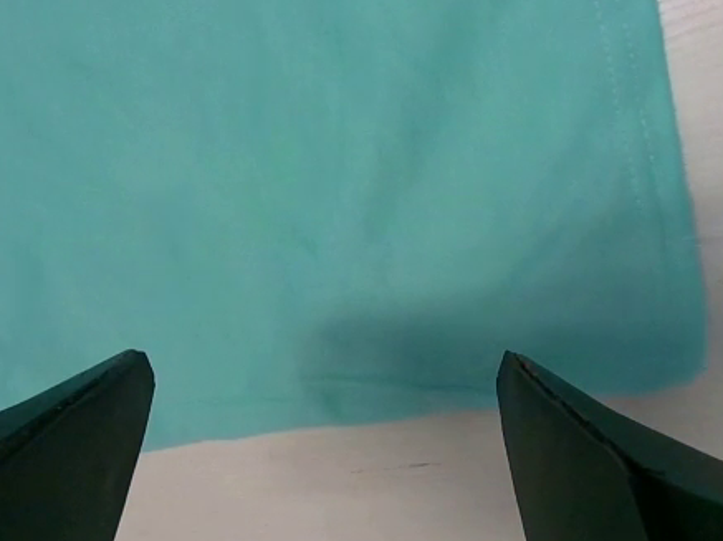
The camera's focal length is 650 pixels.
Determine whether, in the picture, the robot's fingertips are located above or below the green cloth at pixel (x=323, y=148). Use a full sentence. In the picture, the robot's fingertips are below the green cloth at pixel (x=323, y=148).
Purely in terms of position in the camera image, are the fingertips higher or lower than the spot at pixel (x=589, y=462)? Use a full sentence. In the camera image, the fingertips appear higher than the spot at pixel (x=589, y=462).
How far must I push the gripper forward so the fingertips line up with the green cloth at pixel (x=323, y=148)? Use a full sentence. Along the gripper's pointing direction, the green cloth at pixel (x=323, y=148) lies ahead of the fingertips by 10.2 cm.
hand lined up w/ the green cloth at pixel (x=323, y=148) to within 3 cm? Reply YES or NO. YES
